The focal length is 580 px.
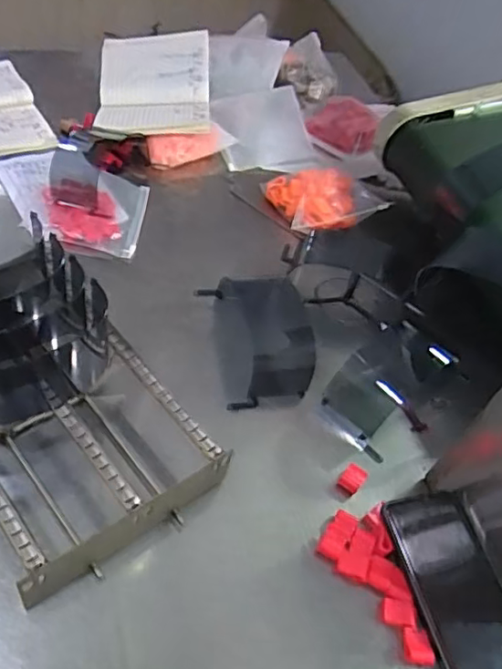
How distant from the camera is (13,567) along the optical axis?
43.6cm

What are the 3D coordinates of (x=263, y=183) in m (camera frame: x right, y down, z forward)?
(0.011, -0.213, 0.875)

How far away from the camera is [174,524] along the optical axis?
1.620 ft

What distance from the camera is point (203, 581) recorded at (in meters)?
0.475

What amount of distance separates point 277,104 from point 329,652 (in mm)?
832

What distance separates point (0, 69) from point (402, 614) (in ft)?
3.084

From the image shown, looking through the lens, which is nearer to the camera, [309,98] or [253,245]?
[253,245]

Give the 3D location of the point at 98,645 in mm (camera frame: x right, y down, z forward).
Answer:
(-121, 246, 417)

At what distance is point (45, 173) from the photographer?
2.586 ft

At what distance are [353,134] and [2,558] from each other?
817 mm

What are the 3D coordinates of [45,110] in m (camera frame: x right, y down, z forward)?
(-0.312, -0.330, 0.873)

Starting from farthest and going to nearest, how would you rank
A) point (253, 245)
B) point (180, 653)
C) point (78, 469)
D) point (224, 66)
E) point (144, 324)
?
point (224, 66)
point (253, 245)
point (144, 324)
point (78, 469)
point (180, 653)

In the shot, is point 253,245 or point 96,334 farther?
point 253,245

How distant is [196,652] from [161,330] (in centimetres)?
34.1

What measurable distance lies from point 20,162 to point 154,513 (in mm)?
560

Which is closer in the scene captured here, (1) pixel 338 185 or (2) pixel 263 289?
(2) pixel 263 289

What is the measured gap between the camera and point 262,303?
26.99 inches

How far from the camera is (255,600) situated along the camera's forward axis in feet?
1.557

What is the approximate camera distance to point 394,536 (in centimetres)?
52.1

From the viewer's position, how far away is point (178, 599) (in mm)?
458

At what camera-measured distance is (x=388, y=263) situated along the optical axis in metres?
0.785

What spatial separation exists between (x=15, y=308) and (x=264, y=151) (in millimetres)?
546

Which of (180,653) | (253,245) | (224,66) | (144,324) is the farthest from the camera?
(224,66)
